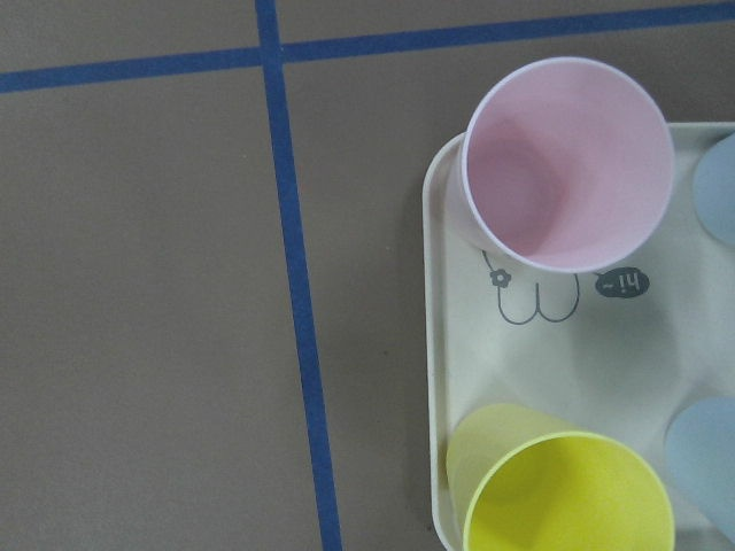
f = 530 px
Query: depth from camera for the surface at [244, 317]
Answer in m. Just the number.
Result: 0.265
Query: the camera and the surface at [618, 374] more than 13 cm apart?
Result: Yes.
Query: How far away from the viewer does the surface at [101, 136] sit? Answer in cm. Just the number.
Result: 26.1
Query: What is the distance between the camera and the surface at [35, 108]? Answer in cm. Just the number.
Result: 25.9
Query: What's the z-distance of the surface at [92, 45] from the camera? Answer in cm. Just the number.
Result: 26.0
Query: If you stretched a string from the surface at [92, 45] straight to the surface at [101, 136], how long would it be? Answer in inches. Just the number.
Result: 1.8
